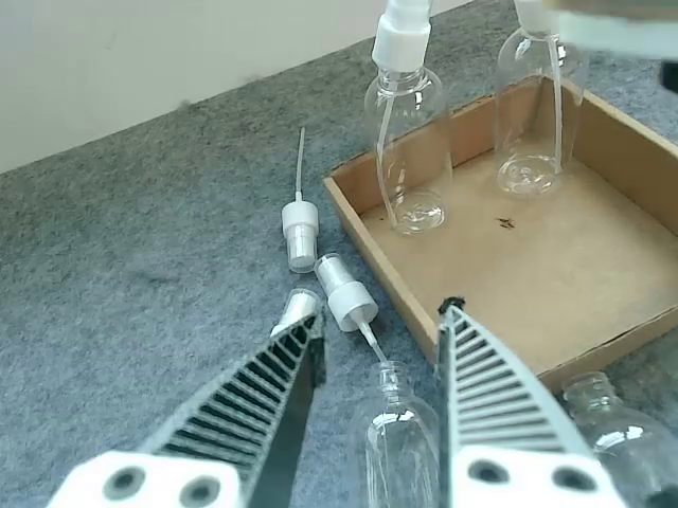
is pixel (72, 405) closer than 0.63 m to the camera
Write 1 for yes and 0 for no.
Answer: 1
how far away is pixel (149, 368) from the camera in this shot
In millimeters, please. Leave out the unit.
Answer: 271
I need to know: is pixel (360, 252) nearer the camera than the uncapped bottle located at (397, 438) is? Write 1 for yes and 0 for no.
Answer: 0
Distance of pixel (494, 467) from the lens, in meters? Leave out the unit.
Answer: 0.080
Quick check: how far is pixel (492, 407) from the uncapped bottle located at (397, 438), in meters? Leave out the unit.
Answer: 0.133
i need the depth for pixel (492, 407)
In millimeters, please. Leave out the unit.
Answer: 98
